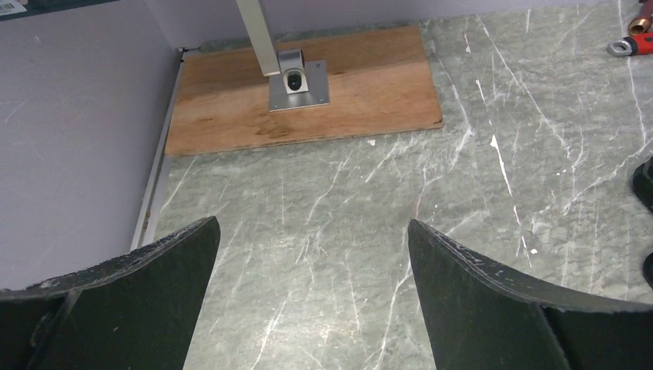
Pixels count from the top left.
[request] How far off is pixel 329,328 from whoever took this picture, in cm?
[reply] Pixel 329,328 lies at roughly 39.7 cm from the camera.
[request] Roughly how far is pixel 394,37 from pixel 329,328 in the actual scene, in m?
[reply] distance from pixel 394,37 to pixel 329,328 is roughly 0.493 m
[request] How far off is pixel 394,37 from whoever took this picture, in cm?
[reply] Seen from the camera, pixel 394,37 lies at a depth of 59.2 cm.
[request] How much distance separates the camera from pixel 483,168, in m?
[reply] From the lens, pixel 483,168 is about 0.468 m away.
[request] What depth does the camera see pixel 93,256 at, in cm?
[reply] In this image, the depth of pixel 93,256 is roughly 44.7 cm.
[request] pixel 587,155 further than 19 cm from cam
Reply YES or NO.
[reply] YES
